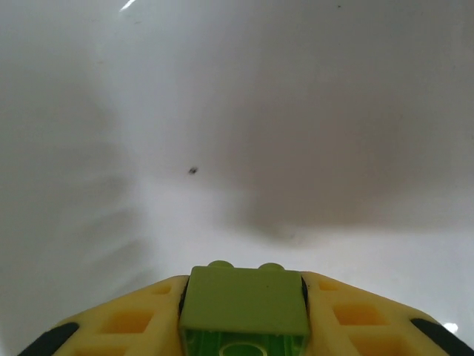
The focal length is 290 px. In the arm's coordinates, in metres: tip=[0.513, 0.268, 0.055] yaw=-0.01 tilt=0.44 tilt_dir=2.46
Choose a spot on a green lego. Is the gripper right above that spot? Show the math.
Green lego: pixel (241, 311)
Spot straight below the gripper: (242, 288)
Offset right in the picture ~ 0.007 m
Offset up in the picture ~ 0.006 m (as if seen from straight overhead; perspective puts the point's pixel below the landing spot)
Picture right, in the arm's axes = (cos(yaw), sin(yaw)) = (cos(-0.01), sin(-0.01)) = (1.000, -0.010)
Picture up, in the arm's axes = (-sin(yaw), cos(yaw)) = (0.010, 1.000)
Move = offset right * picture right + offset up * picture up = 0.007 * (1.000, -0.010) + 0.006 * (0.010, 1.000) = (0.007, 0.006) m
New position = tip + move = (0.513, 0.268) + (0.007, 0.006) = (0.520, 0.274) m
Distance to move = sqrt(0.007**2 + 0.006**2) = 0.009 m
Lined up (within 0.02 m)? 0.009 < 0.02, so yes
